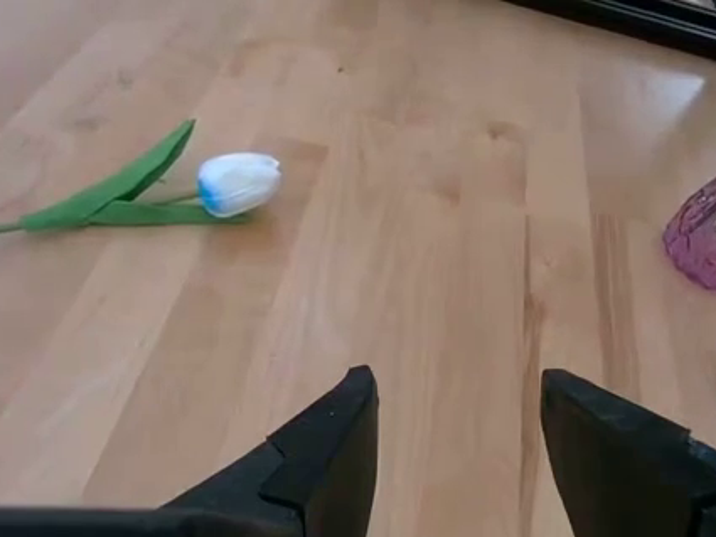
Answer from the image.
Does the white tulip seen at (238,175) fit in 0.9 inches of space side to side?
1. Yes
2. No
2
